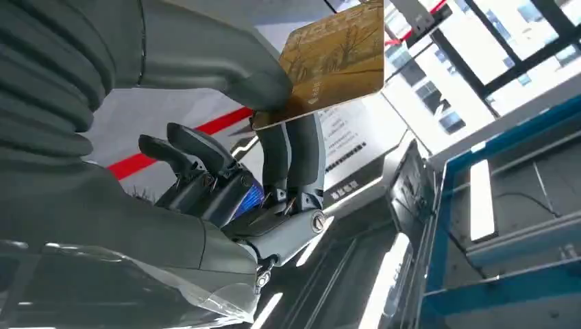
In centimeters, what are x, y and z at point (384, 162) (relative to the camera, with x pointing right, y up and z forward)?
(161.9, 6.4, 514.0)

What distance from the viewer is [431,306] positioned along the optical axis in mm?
2195

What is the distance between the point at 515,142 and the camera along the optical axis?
3377 millimetres

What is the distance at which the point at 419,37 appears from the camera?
301.1cm

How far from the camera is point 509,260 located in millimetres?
2083

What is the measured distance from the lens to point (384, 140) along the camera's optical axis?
5.001 m

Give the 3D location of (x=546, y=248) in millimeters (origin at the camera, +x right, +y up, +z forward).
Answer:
(1669, -537, 1920)

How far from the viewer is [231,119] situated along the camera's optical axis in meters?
1.149

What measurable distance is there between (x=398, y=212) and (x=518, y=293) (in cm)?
99.3

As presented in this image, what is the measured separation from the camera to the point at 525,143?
10.929 feet

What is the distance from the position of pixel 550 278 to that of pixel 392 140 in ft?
11.155

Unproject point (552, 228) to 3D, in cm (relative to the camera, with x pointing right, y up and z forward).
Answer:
(165.1, -39.3, 185.4)

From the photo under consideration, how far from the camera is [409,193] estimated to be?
9.597ft

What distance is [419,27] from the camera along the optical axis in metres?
2.984
